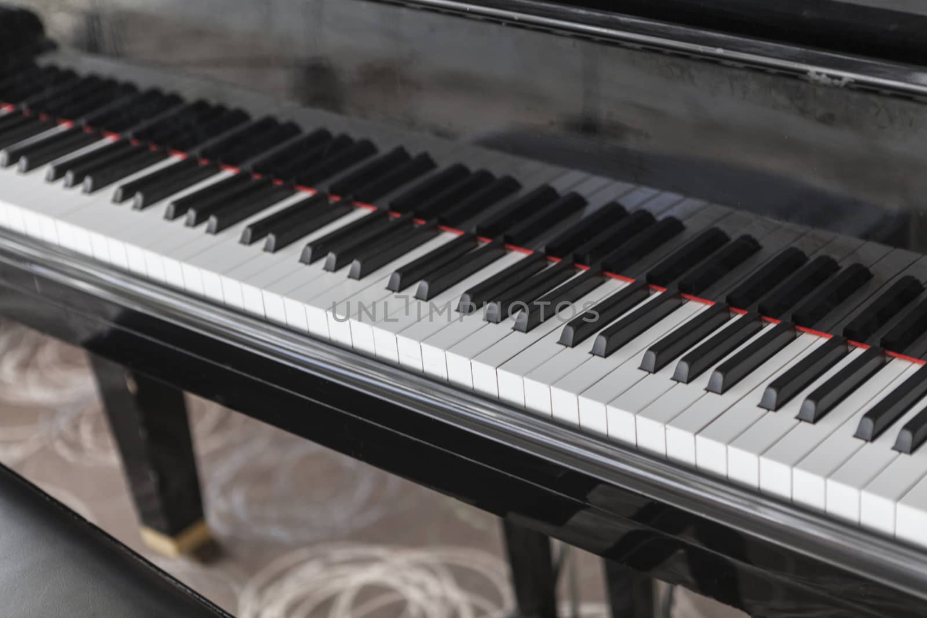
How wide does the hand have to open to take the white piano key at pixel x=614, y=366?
Approx. 2.4 cm
